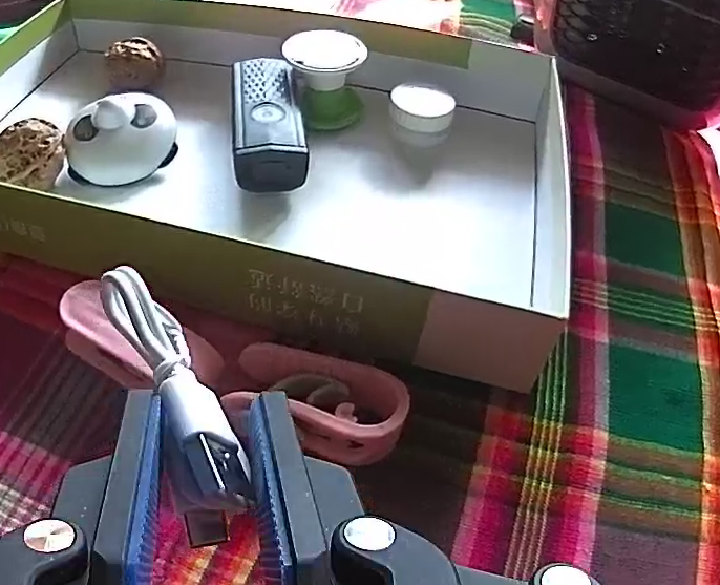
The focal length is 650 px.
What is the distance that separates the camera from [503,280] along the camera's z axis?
216 mm

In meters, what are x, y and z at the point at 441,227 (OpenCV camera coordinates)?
(0.030, -0.023, 0.231)

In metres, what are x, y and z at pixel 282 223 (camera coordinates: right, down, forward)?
(-0.027, -0.024, 0.225)

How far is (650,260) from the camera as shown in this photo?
23.4 cm

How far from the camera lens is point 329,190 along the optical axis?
0.783ft

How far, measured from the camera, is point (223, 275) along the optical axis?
0.591 feet

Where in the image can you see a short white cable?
(147, 327)

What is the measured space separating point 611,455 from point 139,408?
0.138m

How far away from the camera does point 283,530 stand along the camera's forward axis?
84 millimetres

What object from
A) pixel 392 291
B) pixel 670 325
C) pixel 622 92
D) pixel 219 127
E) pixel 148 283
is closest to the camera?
pixel 392 291

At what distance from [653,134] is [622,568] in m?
0.212

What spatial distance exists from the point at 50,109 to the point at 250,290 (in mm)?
158

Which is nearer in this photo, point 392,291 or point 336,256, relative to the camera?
point 392,291

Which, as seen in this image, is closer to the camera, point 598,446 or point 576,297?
point 598,446

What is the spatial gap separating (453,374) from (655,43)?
0.638 feet

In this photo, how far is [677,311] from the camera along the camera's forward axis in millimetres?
218

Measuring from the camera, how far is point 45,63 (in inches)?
10.80

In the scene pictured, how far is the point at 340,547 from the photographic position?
0.081m
